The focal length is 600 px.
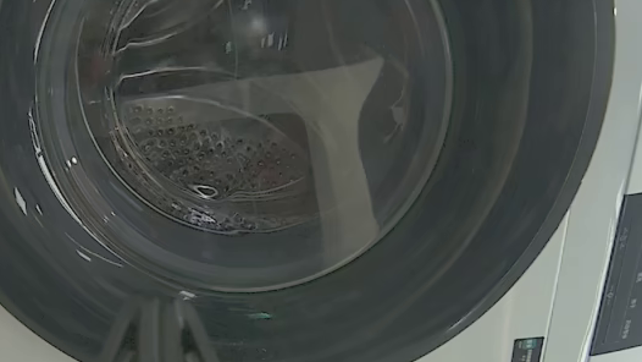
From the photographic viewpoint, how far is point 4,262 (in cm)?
40.2

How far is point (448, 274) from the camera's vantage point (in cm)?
42.8

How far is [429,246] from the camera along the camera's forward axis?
43.2cm

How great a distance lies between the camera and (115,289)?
43.3 centimetres

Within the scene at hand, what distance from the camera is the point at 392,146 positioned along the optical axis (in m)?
0.45
